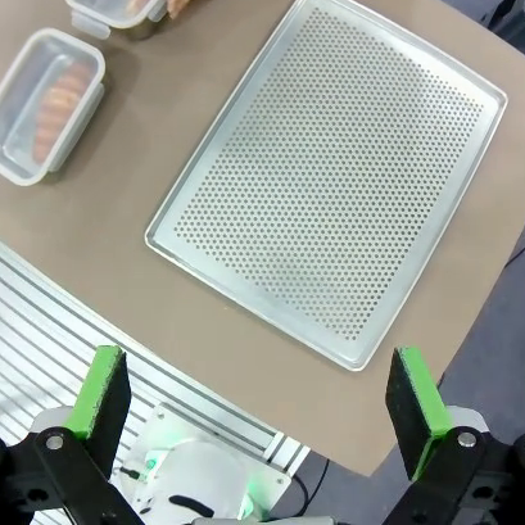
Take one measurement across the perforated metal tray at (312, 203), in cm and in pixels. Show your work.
Physical size ≈ 30.9 cm
Opposite edges: (224, 106), (438, 238)
Size in the image = √((438 − 224)² + (238 − 106)²) = 251 px
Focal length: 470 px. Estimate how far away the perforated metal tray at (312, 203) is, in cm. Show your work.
Depth = focal length × physical size ÷ size in the image = 470 × 30.9 ÷ 251 = 57.9 cm
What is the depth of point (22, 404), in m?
0.698
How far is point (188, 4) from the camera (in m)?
0.581
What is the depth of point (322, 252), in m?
0.546
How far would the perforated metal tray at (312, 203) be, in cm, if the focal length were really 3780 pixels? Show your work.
Depth = focal length × physical size ÷ size in the image = 3780 × 30.9 ÷ 251 = 465.3 cm
